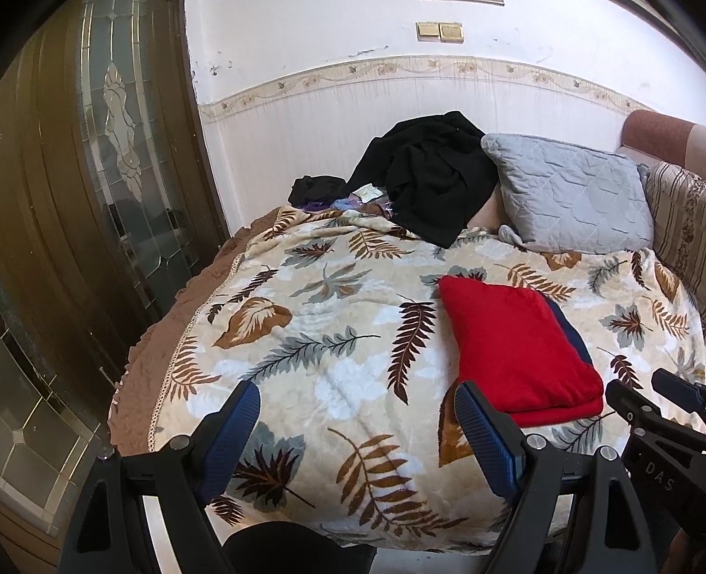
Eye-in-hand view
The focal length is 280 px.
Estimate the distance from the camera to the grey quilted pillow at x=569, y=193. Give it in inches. Looks like 22.5 inches.
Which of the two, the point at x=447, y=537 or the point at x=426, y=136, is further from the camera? That would be the point at x=426, y=136.
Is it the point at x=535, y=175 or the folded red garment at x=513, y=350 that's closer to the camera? The folded red garment at x=513, y=350 is closer.
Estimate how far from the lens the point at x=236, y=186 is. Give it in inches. Looks like 49.1 inches.
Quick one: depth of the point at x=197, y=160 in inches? I'd estimate 40.8 inches.
